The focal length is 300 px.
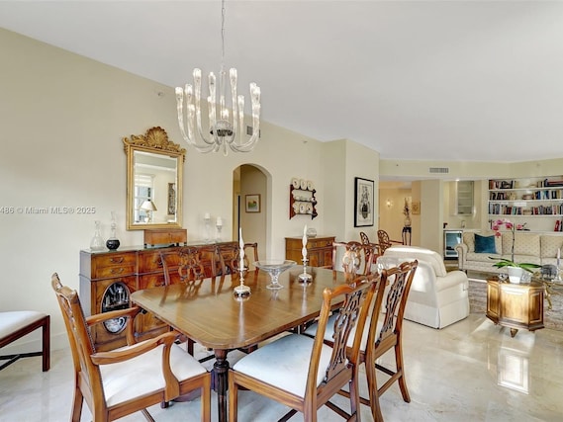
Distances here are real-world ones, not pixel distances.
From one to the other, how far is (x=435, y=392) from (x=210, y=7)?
3.33 m

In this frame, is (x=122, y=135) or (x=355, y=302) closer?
(x=355, y=302)

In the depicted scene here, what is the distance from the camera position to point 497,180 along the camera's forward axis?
8130 millimetres

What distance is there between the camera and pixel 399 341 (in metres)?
2.16

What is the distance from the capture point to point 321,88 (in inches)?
142

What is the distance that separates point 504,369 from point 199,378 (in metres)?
2.59

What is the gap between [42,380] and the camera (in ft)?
7.73

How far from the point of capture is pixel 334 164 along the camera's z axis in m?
5.97

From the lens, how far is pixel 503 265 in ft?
11.1

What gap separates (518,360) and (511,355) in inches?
3.9

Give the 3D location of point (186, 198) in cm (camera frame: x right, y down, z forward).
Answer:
(-123, -17, 388)

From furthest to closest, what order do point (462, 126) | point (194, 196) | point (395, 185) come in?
1. point (395, 185)
2. point (462, 126)
3. point (194, 196)

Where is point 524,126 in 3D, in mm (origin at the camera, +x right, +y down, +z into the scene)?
(4031, -1407, 4896)

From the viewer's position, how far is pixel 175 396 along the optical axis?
1461mm

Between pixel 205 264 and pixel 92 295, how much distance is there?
114 cm

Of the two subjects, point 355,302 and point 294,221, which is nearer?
point 355,302

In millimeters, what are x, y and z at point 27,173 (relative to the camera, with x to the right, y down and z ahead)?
(-2310, -341, 2748)

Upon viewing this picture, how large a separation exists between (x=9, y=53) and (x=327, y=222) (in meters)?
5.04

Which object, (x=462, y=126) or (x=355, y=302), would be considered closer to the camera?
(x=355, y=302)

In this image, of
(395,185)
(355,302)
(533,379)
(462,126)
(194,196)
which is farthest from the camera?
(395,185)

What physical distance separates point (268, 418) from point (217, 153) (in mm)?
3260

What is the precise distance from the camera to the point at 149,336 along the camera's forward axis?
3060 mm

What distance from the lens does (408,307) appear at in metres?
3.69
